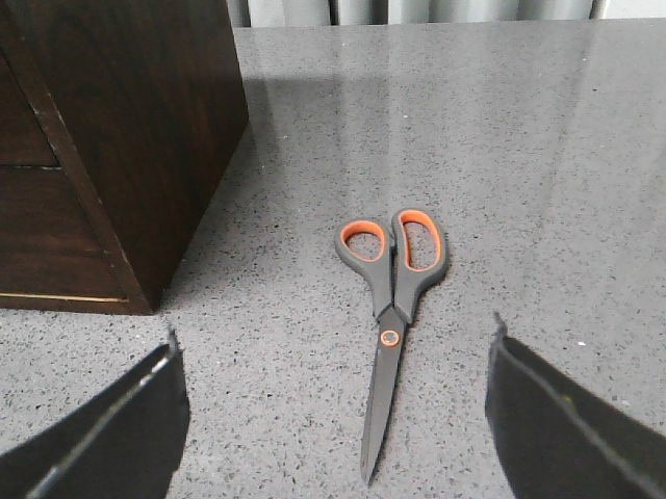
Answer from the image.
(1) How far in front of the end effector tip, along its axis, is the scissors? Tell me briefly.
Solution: It's 7.3 inches.
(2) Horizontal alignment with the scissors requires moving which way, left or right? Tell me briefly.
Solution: Right for the scissors.
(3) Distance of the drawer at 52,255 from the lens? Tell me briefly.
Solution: That's 11.7 inches.
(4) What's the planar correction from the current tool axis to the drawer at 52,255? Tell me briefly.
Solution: Shift 6.4 inches to the left and 1.7 inches down.
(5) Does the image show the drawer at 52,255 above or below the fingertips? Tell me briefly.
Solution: The drawer at 52,255 appears above the fingertips in the image.
